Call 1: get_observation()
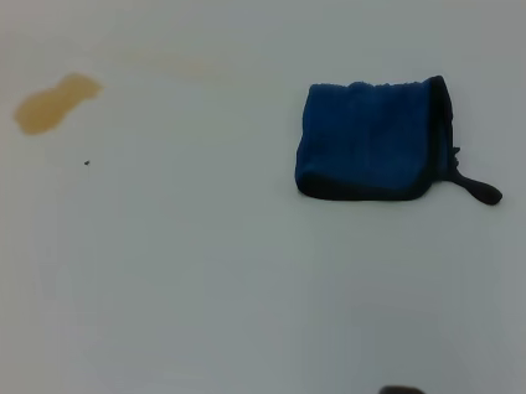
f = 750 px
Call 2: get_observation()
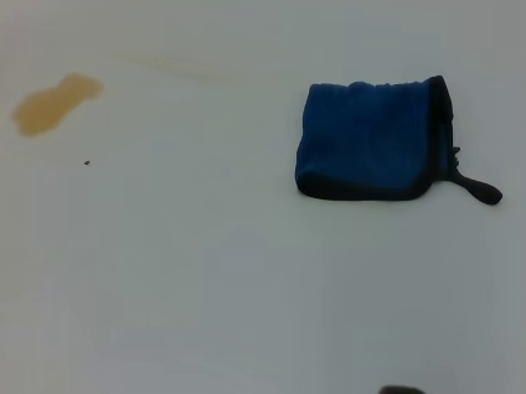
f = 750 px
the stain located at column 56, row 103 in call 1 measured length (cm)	7.4
